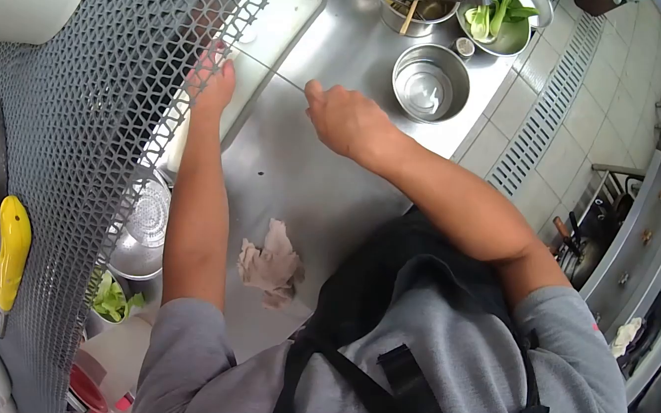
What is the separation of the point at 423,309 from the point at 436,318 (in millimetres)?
19

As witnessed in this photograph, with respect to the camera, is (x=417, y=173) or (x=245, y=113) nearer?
(x=417, y=173)

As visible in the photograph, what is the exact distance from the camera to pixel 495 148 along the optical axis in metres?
1.280

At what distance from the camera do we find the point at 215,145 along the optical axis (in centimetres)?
41.0

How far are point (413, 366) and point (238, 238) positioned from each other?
0.453 meters

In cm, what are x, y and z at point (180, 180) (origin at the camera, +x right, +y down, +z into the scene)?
(-20.0, -3.3, 37.6)

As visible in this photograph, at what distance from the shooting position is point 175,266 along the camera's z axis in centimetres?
31.2

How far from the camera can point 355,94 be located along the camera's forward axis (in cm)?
34.3

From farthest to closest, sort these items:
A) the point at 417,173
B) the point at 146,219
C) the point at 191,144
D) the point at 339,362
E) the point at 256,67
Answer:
the point at 146,219
the point at 256,67
the point at 191,144
the point at 417,173
the point at 339,362

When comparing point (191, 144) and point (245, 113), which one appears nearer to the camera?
point (191, 144)

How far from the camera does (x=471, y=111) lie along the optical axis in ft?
1.654

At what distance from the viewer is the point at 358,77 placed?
49.3 cm

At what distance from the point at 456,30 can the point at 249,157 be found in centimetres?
46.4

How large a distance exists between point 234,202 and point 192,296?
299 mm

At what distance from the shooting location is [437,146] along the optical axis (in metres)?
0.522

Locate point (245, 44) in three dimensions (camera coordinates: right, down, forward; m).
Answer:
(-0.146, -0.286, 0.472)

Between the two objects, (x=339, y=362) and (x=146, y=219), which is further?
(x=146, y=219)

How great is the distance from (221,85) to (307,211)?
0.267m

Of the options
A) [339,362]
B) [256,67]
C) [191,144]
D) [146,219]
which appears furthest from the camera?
[146,219]

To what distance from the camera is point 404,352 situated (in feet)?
0.692

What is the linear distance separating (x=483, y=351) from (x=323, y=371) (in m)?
0.126

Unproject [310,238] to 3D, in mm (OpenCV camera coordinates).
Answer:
(-37, 60, 565)

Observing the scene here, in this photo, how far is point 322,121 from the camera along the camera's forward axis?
0.332m
